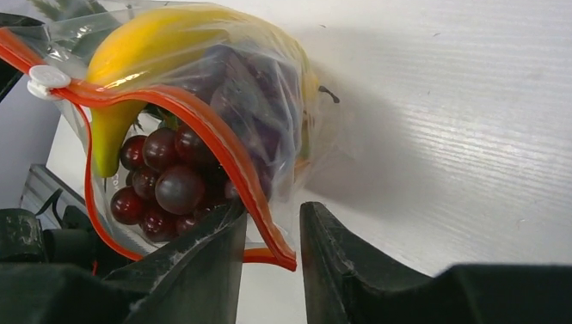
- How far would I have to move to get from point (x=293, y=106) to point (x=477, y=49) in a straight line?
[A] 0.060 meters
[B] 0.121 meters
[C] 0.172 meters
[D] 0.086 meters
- [C] 0.172 meters
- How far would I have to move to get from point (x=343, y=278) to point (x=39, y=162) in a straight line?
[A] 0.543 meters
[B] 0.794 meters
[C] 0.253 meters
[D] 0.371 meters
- [B] 0.794 meters
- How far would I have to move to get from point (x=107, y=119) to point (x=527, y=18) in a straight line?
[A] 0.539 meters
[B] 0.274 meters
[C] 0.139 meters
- [B] 0.274 meters
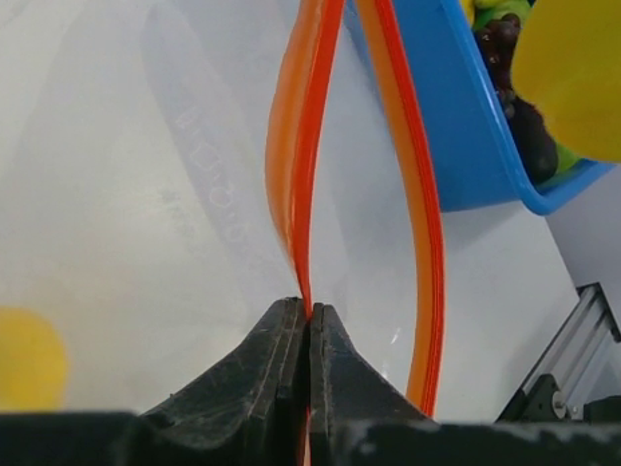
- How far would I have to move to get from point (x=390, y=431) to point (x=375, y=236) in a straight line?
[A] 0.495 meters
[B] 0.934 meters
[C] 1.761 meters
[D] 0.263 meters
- [A] 0.495 meters
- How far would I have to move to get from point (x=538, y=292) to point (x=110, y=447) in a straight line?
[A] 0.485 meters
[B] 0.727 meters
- [B] 0.727 meters
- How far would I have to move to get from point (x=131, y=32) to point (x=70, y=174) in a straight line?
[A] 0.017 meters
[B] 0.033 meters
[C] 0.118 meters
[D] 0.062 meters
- [C] 0.118 meters
